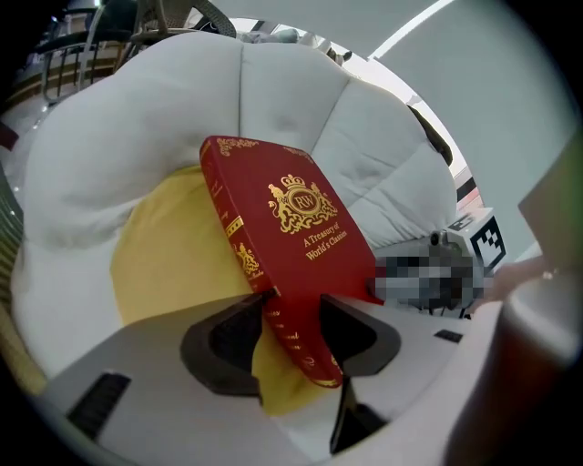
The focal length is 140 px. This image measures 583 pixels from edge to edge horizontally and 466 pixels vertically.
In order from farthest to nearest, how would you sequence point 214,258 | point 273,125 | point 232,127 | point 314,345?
point 273,125, point 232,127, point 214,258, point 314,345

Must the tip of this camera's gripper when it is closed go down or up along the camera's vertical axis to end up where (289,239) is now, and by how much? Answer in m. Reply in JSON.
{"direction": "up", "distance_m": 0.046}

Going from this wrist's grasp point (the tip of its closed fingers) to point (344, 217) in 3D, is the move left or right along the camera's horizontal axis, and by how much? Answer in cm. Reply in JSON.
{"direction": "right", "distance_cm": 5.9}

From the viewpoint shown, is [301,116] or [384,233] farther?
[384,233]

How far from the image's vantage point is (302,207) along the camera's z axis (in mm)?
134

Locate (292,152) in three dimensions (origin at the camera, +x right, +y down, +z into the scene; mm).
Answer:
(3, -101, 161)

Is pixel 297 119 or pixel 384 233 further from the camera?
pixel 384 233

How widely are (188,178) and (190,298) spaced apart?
0.412ft

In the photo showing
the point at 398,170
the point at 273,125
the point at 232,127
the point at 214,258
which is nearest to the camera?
the point at 214,258

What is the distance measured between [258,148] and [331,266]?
0.143 metres

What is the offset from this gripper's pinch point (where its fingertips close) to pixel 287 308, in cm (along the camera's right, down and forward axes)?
(-1.0, 0.4, -1.7)

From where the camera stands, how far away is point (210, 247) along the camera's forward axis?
0.119m

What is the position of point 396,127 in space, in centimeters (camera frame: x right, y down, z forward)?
(23.9, -23.3, 21.9)

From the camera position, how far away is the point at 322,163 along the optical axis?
27.0 cm

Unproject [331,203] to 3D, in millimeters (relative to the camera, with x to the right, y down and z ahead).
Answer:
(48, -33, 159)

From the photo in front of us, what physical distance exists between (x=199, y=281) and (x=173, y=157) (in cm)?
13.6

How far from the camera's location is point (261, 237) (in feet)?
0.341

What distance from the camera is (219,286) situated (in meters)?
0.111

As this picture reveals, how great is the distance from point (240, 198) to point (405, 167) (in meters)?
0.351

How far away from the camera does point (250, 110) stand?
0.184 meters

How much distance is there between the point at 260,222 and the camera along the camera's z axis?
0.107 meters

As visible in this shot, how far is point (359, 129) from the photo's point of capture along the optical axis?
0.232 metres

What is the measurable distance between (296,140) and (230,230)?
0.711 ft

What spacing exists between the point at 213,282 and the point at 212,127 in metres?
0.191

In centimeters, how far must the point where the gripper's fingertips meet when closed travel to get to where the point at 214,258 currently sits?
8.4

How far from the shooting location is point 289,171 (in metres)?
0.144
